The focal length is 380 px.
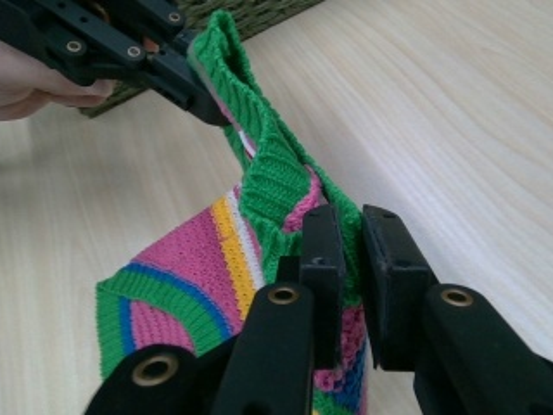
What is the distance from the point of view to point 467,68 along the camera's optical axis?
0.276m

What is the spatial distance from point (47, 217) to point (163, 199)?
0.101 m

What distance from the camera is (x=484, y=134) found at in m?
0.246

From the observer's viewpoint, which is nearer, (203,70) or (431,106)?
(203,70)

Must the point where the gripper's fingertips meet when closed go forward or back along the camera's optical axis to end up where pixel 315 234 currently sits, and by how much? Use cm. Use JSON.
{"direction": "back", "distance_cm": 2.3}

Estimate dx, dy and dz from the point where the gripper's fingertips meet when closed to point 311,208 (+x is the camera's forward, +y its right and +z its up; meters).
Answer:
(0.000, -0.008, 0.008)

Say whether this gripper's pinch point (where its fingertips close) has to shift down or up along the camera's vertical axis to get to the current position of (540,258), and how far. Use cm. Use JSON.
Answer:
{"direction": "down", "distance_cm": 2.1}

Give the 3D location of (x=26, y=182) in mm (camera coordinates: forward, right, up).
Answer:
(344, -215, 22)

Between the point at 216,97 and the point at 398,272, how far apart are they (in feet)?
0.379

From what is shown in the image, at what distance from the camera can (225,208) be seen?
26.5cm

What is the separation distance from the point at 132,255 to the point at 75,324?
57mm

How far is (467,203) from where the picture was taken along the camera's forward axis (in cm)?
22.7

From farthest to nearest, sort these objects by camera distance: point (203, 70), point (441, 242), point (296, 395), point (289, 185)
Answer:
point (441, 242) > point (203, 70) > point (289, 185) > point (296, 395)

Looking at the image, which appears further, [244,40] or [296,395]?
[244,40]

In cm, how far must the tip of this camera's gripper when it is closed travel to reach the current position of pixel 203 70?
9.5

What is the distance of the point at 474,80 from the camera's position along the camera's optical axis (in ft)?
0.882

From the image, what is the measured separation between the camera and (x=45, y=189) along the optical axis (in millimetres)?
333

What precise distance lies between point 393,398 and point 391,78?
228 mm

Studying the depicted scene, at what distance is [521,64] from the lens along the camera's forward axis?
10.40 inches

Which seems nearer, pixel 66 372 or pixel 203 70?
pixel 203 70

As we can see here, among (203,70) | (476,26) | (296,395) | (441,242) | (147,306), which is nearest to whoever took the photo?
(296,395)

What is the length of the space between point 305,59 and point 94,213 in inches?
8.47

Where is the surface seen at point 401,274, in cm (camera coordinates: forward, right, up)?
(7.2, 2.5, -1.3)

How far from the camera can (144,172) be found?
312 mm

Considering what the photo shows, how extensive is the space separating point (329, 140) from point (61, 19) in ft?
0.574

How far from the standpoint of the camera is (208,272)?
24.3 centimetres

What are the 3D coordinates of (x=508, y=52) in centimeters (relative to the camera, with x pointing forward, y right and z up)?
(27.3, 17.9, 11.9)
